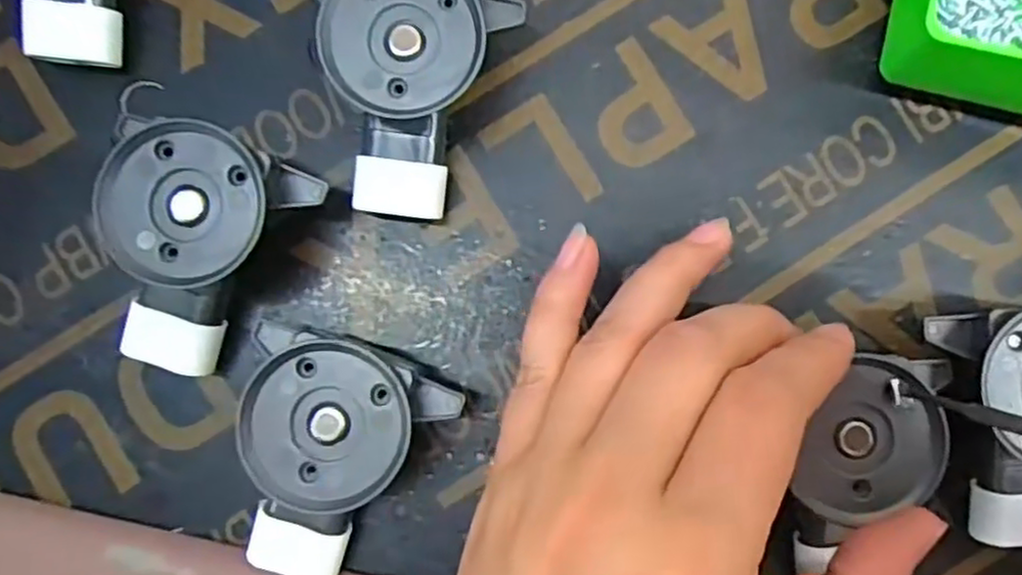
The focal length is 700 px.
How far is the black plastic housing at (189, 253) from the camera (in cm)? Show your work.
Endpoints: (237, 137), (123, 356)
True span ≈ 6.7 cm
Apparent span = √((237 − 123)² + (356 − 137)²) = 247 px
Distance from the camera = focal length × true span ÷ apparent span = 700 × 6.7 ÷ 247 = 19.0 cm
